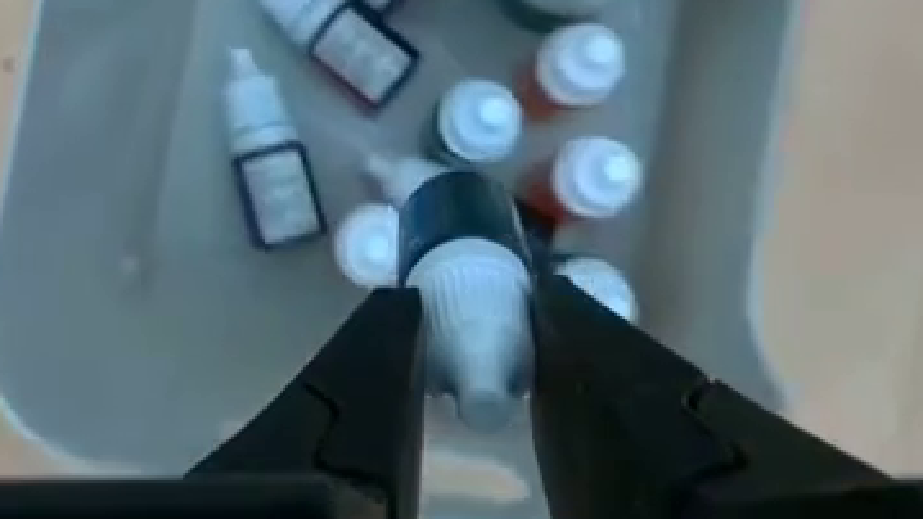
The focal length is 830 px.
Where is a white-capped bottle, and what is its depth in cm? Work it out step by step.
Location: (476, 124)
Edge pixels: (433, 122), (520, 122)
Size in the image = 520 - 433 = 87 px
True size: about 1.9 cm
Depth = focal length * true size / size in the image = 830 * 1.9 / 87 = 18.1 cm
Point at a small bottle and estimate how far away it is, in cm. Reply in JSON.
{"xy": [340, 32], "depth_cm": 19.6}
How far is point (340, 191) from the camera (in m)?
0.213
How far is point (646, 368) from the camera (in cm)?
7.7
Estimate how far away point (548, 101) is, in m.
0.190
